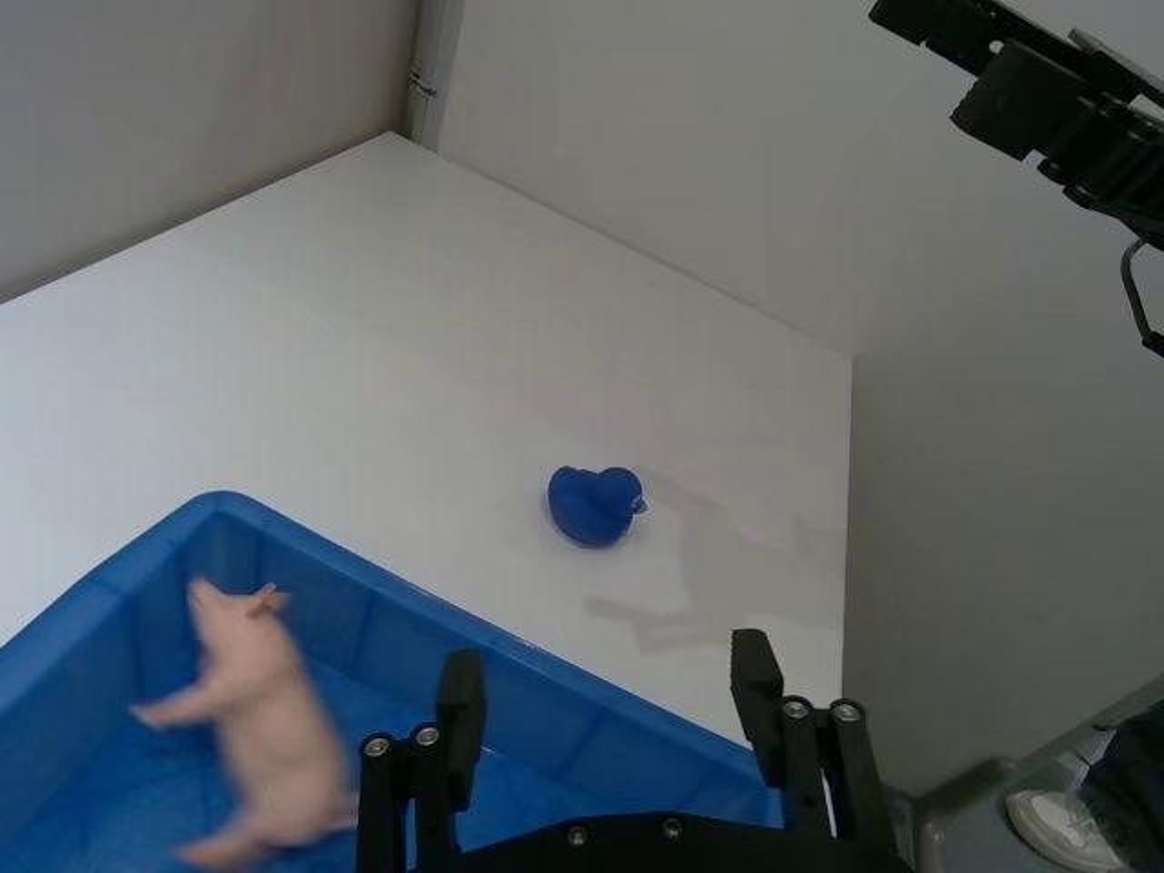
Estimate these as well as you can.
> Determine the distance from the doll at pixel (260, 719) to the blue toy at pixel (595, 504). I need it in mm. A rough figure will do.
190 millimetres.
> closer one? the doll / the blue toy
The doll.
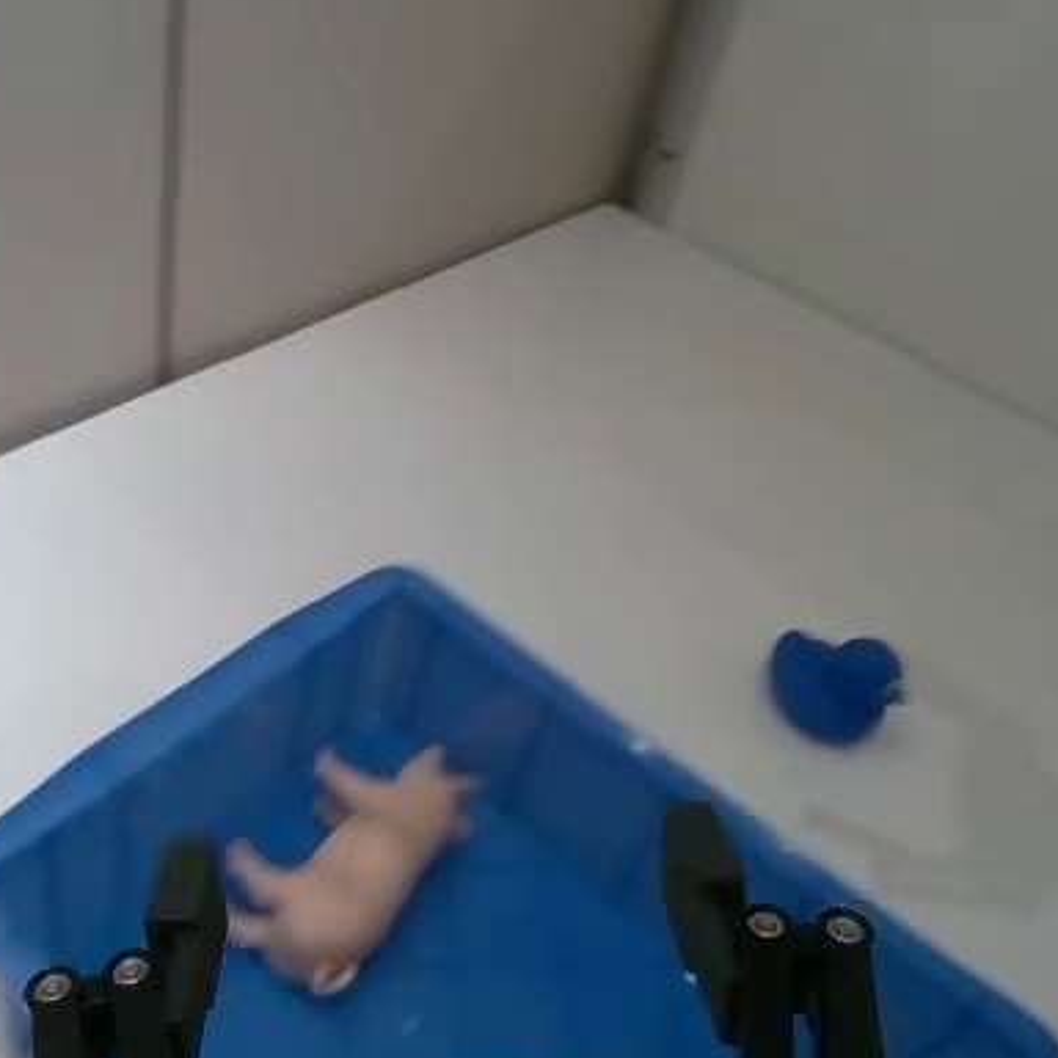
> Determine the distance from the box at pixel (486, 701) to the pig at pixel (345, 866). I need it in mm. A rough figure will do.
71 millimetres.
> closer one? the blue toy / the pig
The pig.
